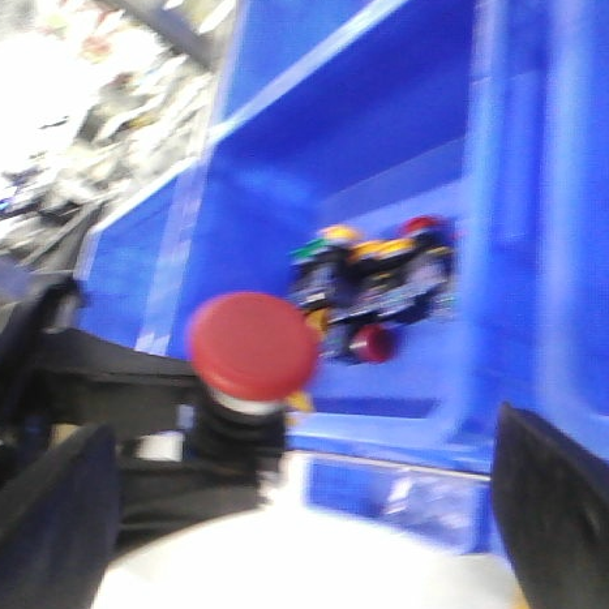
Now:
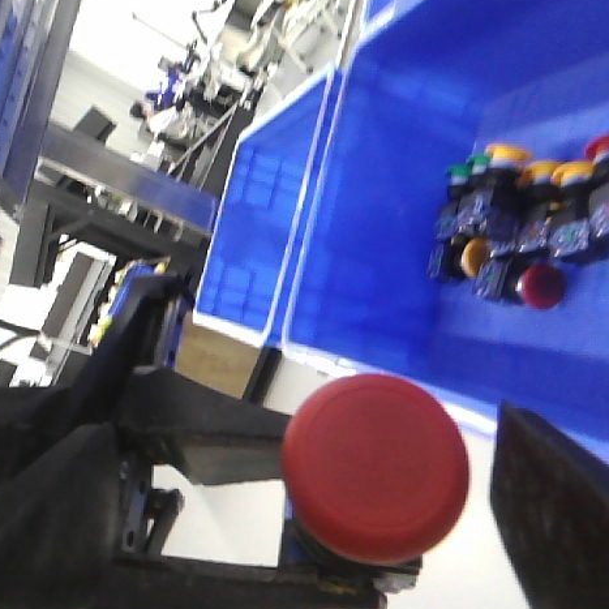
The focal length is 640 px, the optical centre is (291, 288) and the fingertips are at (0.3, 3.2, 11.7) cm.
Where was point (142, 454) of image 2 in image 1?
[49, 406]
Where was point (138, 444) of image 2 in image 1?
[49, 391]
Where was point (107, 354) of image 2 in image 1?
[18, 325]
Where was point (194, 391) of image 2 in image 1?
[99, 345]
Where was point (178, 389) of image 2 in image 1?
[84, 343]
